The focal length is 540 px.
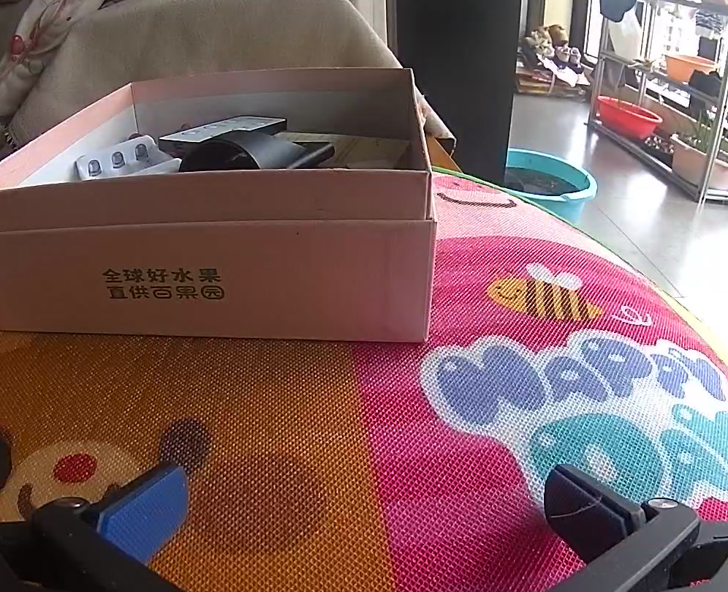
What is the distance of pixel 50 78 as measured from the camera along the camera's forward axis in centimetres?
39.5

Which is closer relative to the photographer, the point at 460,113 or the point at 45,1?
the point at 45,1

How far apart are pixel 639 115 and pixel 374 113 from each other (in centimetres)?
237.3

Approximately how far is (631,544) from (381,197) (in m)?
0.130

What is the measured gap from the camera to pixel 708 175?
5.509 feet

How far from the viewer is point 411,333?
0.664 ft

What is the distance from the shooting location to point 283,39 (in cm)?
42.1

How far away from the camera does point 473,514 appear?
0.143 m

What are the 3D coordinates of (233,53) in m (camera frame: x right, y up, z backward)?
(-0.110, 0.208, -0.424)

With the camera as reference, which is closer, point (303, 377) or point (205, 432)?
point (205, 432)

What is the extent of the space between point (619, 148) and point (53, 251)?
8.172ft

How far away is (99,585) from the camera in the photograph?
60mm

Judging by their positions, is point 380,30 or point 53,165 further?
point 380,30

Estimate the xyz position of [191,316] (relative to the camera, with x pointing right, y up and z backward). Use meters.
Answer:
(-0.066, -0.007, -0.202)

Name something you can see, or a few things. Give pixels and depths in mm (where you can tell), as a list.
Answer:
- teal basin (552,187)
- metal rack (702,88): 1663 mm

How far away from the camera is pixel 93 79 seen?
1.365ft

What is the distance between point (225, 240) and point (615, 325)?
0.536ft

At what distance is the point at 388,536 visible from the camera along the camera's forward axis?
13.8 centimetres
